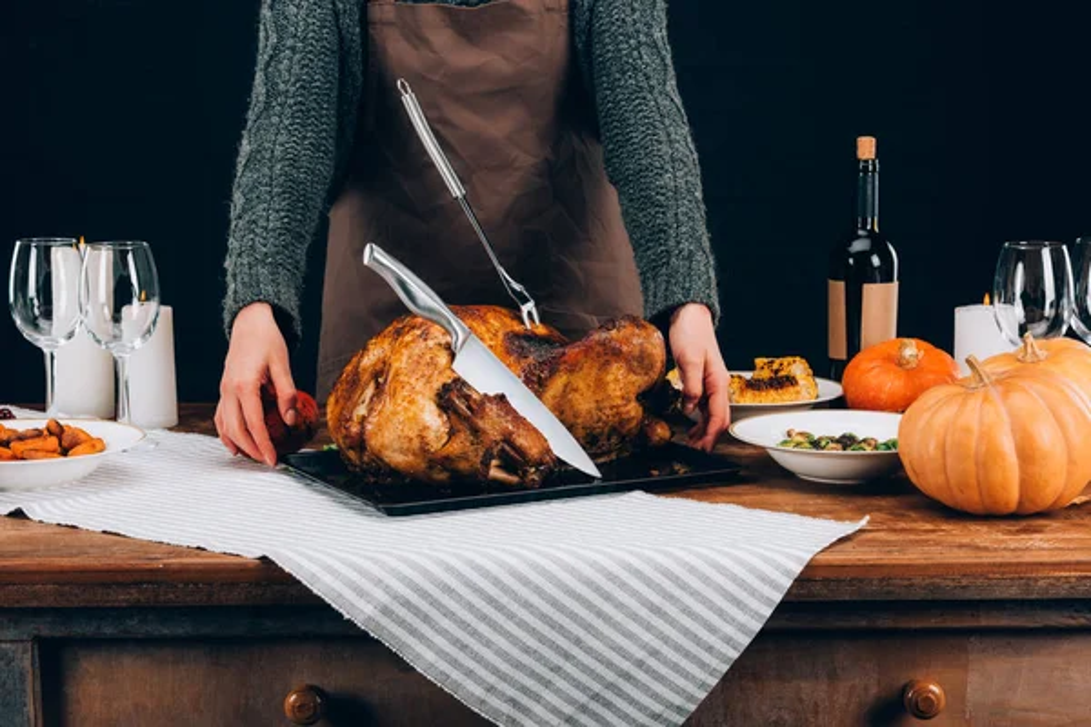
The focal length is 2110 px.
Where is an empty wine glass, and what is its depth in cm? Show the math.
Location: (120, 304)
Edges: (117, 242), (124, 422)
Apparent size = sqrt((124 - 117)^2 + (422 - 242)^2) = 180 px
True size ≈ 18.6 cm
Depth = focal length * true size / apparent size = 2110 * 18.6 / 180 = 218.0 cm
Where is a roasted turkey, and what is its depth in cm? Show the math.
Location: (484, 429)
Edges: (328, 418), (659, 382)
Apparent size = sqrt((659 - 328)^2 + (418 - 382)^2) = 333 px
True size ≈ 30.6 cm
Depth = focal length * true size / apparent size = 2110 * 30.6 / 333 = 193.9 cm
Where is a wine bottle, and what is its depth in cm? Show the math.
Location: (862, 275)
Edges: (839, 380), (873, 137)
Apparent size = sqrt((873 - 839)^2 + (380 - 137)^2) = 245 px
True size ≈ 28.7 cm
Depth = focal length * true size / apparent size = 2110 * 28.7 / 245 = 247.2 cm
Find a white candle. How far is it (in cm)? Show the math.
Location: (79, 351)
Edges: (59, 249), (90, 415)
Apparent size = sqrt((90 - 59)^2 + (415 - 249)^2) = 169 px
True size ≈ 18.7 cm
Depth = focal length * true size / apparent size = 2110 * 18.7 / 169 = 233.5 cm
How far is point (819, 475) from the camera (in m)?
1.98
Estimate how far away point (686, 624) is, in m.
1.75
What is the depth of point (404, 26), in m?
2.47
